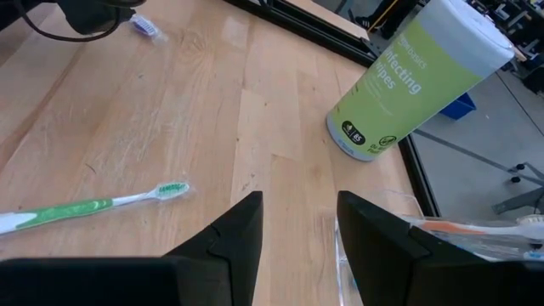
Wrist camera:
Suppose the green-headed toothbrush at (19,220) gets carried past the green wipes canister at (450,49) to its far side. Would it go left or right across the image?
Right
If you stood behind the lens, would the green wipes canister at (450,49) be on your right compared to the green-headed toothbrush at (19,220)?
Yes
